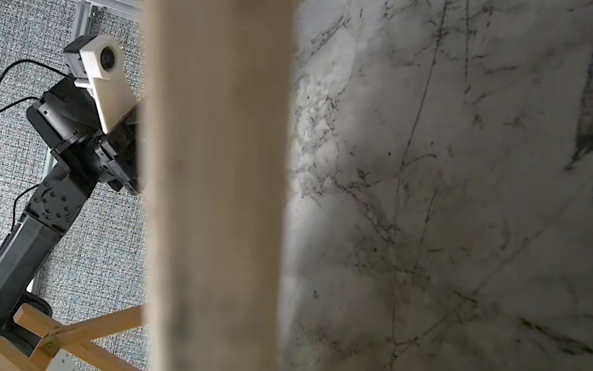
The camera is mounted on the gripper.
**Question:** Point column 98, row 270 is how far from the camera in cm? Return JSON.
**Answer:** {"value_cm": 93.4}

**Question:** Point column 110, row 12 is how far from the camera in cm? Return JSON.
**Answer:** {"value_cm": 86.2}

**Question:** Point column 117, row 22 is how far from the camera in cm? Return JSON.
**Answer:** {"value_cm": 87.0}

**Question:** Point column 81, row 252 is how far from the camera in cm? Return JSON.
**Answer:** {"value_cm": 91.4}

**Question:** Point column 30, row 140 is how far from the camera in cm? Return JSON.
**Answer:** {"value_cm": 84.6}

**Question:** Point column 454, row 91 is how far from the camera in cm? Return JSON.
**Answer:** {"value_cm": 22.3}

